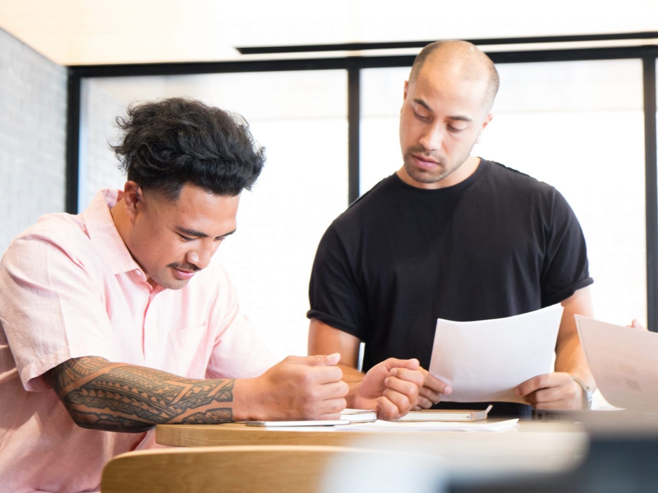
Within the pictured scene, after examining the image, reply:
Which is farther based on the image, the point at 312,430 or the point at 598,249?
the point at 598,249

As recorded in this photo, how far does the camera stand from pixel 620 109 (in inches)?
170

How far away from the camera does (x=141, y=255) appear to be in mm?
1566

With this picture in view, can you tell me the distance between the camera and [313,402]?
1260 millimetres

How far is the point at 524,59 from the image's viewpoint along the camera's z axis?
4.34m

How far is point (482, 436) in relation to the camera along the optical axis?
1.03m

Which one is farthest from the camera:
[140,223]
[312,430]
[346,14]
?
[346,14]

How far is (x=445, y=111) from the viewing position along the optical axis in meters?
1.90

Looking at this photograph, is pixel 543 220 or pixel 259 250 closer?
pixel 543 220

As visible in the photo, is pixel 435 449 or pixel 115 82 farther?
pixel 115 82

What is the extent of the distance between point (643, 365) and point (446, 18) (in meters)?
2.85

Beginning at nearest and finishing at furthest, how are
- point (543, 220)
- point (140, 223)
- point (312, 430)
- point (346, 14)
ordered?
point (312, 430) < point (140, 223) < point (543, 220) < point (346, 14)

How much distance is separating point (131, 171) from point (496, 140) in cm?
305

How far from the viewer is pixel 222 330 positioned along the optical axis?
176cm

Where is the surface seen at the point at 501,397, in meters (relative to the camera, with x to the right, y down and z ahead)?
(0.35, 0.30, 1.56)

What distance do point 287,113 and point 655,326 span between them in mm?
2366

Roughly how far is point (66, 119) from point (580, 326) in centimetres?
397

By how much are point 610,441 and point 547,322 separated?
1.08 meters

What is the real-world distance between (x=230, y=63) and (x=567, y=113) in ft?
6.49

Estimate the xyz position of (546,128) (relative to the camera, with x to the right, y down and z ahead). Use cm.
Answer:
(121, -66, 433)

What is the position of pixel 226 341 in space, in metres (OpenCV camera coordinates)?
(-0.23, 0.21, 1.75)

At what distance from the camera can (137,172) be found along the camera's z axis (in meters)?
1.57

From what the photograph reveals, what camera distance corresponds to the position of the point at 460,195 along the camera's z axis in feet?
6.61
